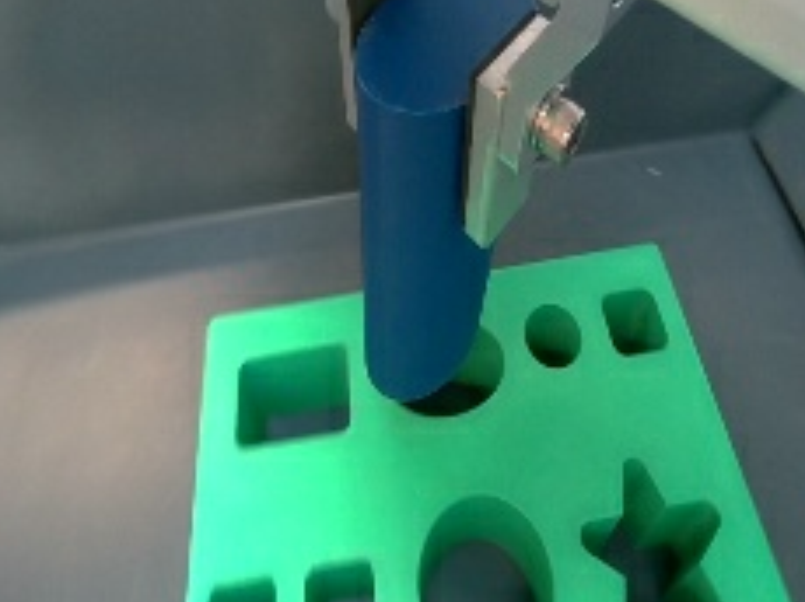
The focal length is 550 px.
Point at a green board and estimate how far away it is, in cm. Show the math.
Pixel: (593, 449)
Edge pixels: (197, 481), (743, 481)
Span in the image = 743 − 197 = 546 px
Physical span ≈ 23.0 cm
Distance from the camera = focal length × physical span / span in the image = 550 × 23.0 / 546 = 23.2 cm
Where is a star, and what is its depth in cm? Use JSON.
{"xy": [656, 547], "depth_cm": 25.4}
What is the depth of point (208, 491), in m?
0.234
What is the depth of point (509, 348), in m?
0.257
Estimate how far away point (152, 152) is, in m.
0.341
